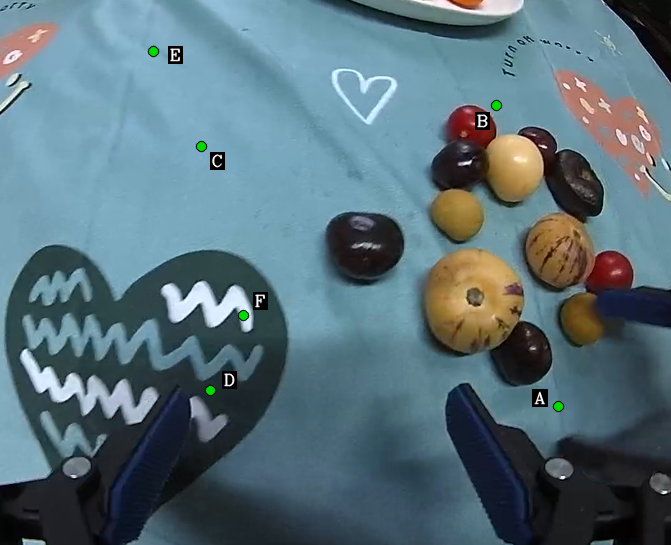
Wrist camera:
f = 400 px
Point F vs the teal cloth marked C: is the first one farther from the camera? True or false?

False.

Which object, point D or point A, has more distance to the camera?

point A

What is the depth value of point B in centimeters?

25.3

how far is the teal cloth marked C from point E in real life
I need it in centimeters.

10.5

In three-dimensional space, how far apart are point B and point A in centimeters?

20.6

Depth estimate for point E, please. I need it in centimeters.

22.3

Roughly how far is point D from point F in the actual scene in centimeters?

3.6

